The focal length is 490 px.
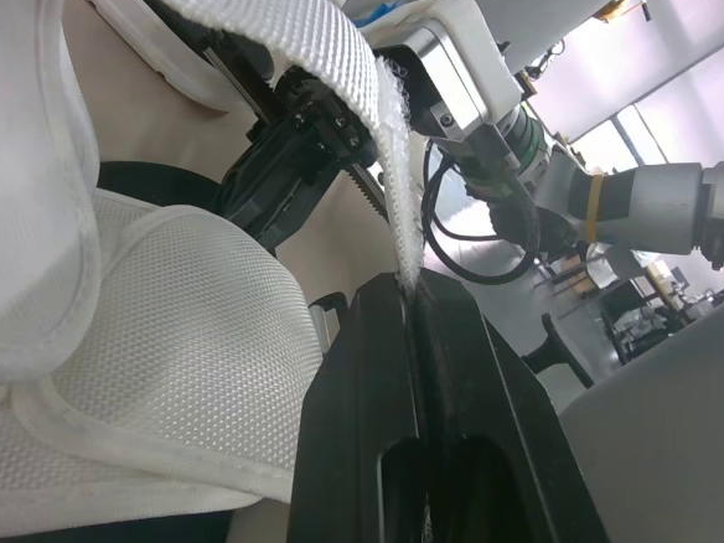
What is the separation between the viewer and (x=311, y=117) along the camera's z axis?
0.20 m

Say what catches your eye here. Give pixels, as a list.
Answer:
- raised strap (322, 36)

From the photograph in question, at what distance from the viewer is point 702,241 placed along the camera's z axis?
326 millimetres

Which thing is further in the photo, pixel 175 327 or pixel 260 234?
pixel 260 234

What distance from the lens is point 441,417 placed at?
6.0cm

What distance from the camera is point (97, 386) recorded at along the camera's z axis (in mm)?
106

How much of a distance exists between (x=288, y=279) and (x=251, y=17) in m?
0.11

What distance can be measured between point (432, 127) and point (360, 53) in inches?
4.97

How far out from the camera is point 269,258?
0.17 metres

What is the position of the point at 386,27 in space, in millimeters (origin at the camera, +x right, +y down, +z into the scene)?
(10, -98, 194)

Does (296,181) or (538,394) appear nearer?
(538,394)

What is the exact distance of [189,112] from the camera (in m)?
0.27

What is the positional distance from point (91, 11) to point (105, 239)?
184mm

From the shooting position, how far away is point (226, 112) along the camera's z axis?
0.975ft

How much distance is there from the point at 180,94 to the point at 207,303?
0.590ft

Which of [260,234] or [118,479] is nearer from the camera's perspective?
[118,479]

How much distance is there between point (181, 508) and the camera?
0.368 ft

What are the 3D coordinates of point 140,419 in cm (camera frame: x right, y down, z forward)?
(-4.9, 3.3, 10.8)
